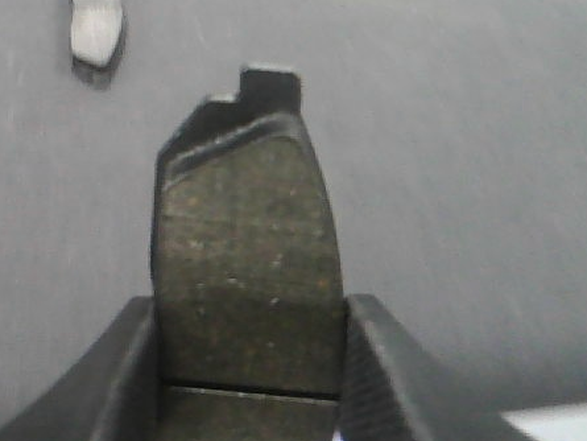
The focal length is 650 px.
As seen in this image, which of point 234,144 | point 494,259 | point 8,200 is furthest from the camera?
point 494,259

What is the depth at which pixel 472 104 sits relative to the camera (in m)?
0.46

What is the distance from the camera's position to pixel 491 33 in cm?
50.6

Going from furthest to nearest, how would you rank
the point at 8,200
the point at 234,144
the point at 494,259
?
the point at 494,259
the point at 8,200
the point at 234,144

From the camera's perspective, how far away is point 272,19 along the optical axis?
0.47 metres

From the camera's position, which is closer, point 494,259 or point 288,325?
point 288,325

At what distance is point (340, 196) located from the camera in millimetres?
400

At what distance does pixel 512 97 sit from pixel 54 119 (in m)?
0.32

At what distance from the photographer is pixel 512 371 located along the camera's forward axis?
0.38 meters

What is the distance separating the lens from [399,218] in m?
0.40

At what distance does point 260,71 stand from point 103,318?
253 millimetres

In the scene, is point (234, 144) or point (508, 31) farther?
point (508, 31)

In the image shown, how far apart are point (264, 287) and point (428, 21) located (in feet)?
1.42

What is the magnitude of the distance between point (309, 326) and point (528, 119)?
0.39 metres

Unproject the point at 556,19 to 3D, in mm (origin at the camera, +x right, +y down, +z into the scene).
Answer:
(210, -162, 530)

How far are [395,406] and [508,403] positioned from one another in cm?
32.1

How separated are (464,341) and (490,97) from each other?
0.18 meters

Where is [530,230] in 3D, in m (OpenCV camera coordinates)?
(0.147, 0.006, 0.416)

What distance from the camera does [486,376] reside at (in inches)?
14.94

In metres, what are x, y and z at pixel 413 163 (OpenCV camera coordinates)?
(0.077, -0.037, 0.424)

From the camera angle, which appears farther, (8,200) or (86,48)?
(86,48)

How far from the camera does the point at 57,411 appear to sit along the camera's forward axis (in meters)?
0.08

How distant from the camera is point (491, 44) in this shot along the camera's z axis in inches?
19.65
